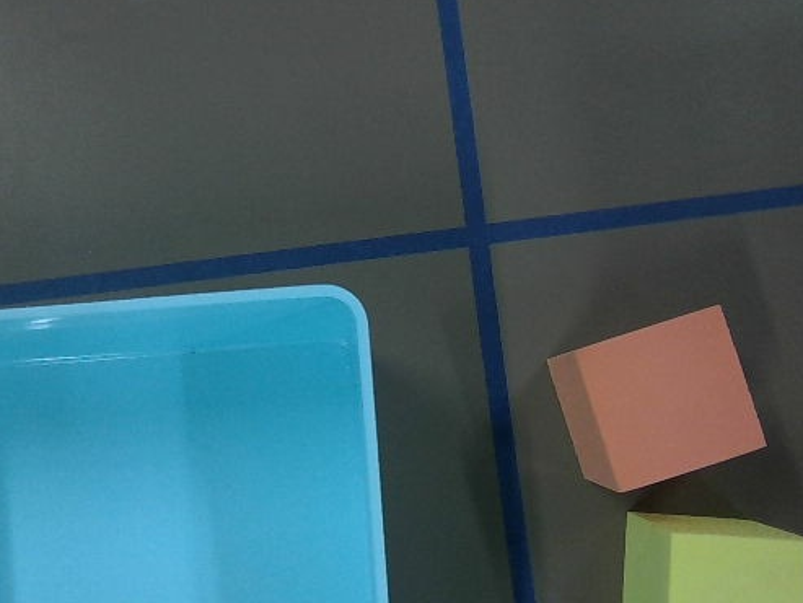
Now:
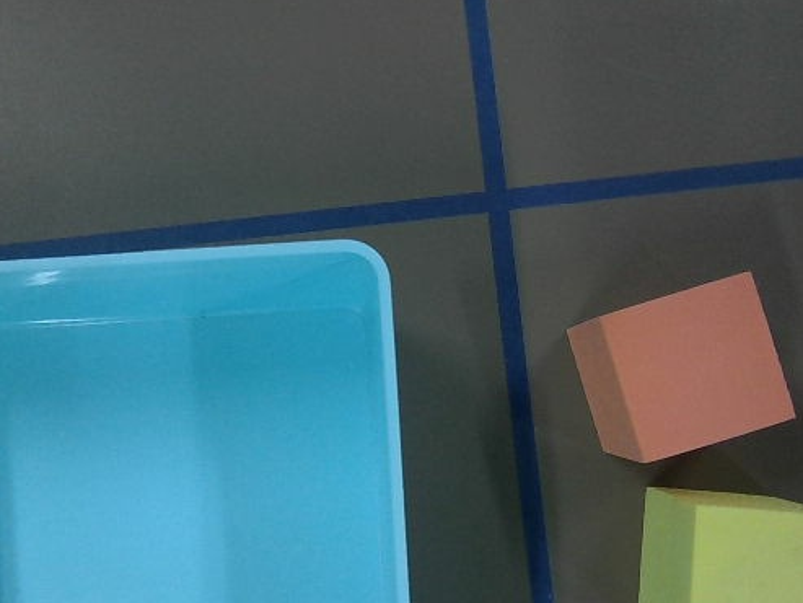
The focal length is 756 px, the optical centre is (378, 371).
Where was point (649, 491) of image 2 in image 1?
[629, 516]
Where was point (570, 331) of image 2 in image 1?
[551, 361]
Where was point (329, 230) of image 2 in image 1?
[315, 267]
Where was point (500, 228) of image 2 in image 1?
[481, 263]
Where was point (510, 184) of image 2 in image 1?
[489, 219]
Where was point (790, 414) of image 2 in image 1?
[761, 443]
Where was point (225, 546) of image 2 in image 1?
[217, 576]
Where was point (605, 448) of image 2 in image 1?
[585, 476]
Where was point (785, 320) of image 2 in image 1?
[760, 347]
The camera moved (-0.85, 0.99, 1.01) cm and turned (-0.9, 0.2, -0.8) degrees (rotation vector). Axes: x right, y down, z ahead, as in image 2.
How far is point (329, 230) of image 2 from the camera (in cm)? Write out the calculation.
In image 1: (315, 267)
Lens distortion: small
With the camera's turn undone = (315, 267) rotated by (0.9, -0.2, 0.8) degrees = (314, 254)
Shift in y = 254 - 230 = 24 px
Pixels from centre = 254 - 371 = -117 px
Depth = (focal length * move down - pixels from centre * move ahead) / shift = (756 * 0.99 - (-117) * 1.01) / 24 = (748.44 - (-118.17)) / 24 = 866.61 / 24 = 36.1 cm
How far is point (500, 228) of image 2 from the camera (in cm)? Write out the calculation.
In image 1: (481, 263)
Lens distortion: small
With the camera's turn undone = (481, 263) rotated by (0.9, -0.2, 0.8) degrees = (480, 252)
Shift in y = 252 - 228 = 24 px
Pixels from centre = 252 - 371 = -119 px
Depth = (focal length * move down - pixels from centre * move ahead) / shift = (756 * 0.99 - (-119) * 1.01) / 24 = (748.44 - (-120.19)) / 24 = 868.63 / 24 = 36.2 cm
